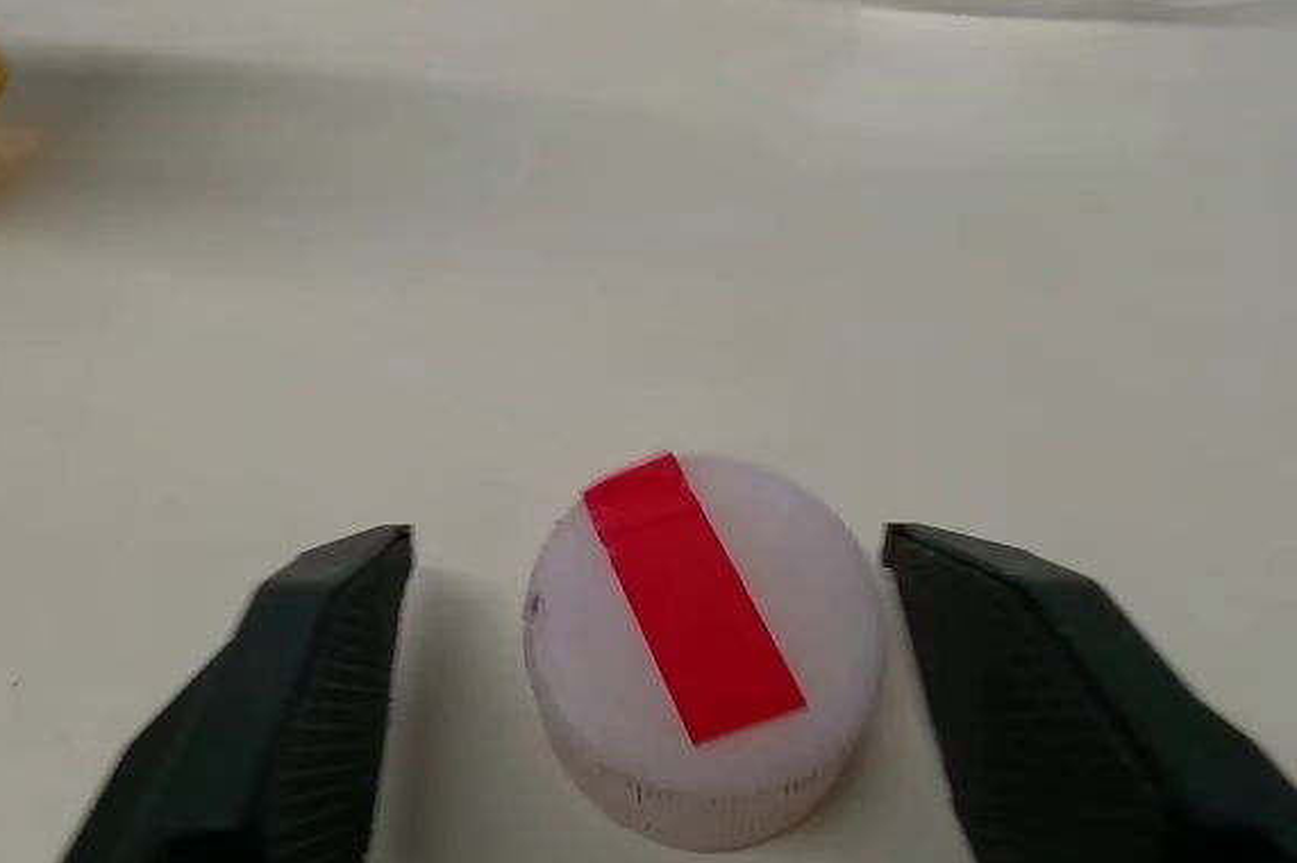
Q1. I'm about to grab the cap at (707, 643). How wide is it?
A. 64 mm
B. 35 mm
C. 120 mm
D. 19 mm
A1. B

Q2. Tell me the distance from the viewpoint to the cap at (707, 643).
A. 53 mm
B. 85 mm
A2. B

